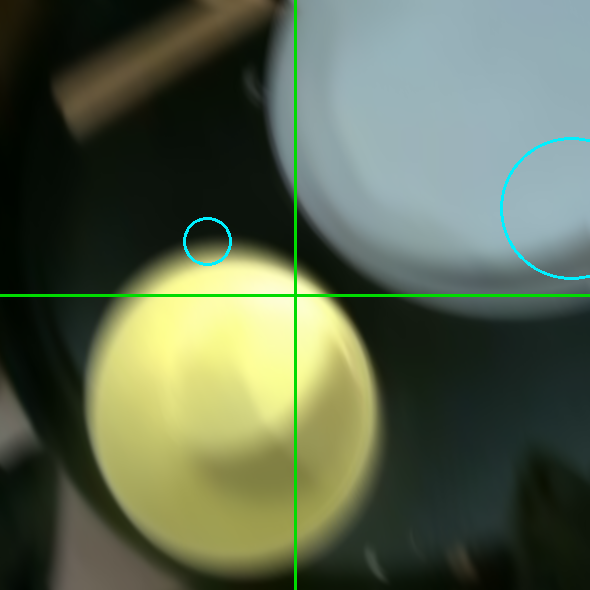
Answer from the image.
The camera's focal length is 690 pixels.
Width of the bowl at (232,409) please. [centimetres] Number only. 12.0
